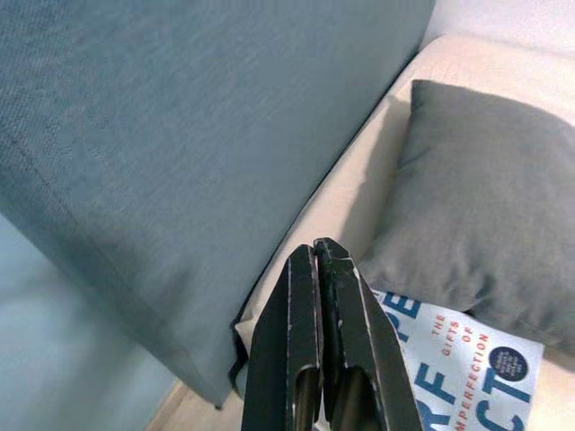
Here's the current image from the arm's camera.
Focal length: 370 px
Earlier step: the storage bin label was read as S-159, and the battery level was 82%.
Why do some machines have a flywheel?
A flywheel stores spinning energy to help keep the machine's speed steady.
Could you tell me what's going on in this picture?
A black gripper reaches toward a flat white item printed with big blue letters, which lies partly under a dark grey cushion on a pale surface beside a blue-grey panel.
Find the distance between the point at [254, 364] and the camera. [metres]
The camera is 0.071 meters from the point at [254, 364].
Estimate depth: the point at [439, 246]. [metres]
The depth is 0.375 meters.
Find the depth of the point at [513, 286]. [metres]
Roughly 0.358 meters.
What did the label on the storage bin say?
S-159
The point at [246, 270] is how far from the camera? [metres]
The point at [246, 270] sits about 0.421 meters away.
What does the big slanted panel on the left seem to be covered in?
Woven fabric
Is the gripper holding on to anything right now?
Nothing that can be seen
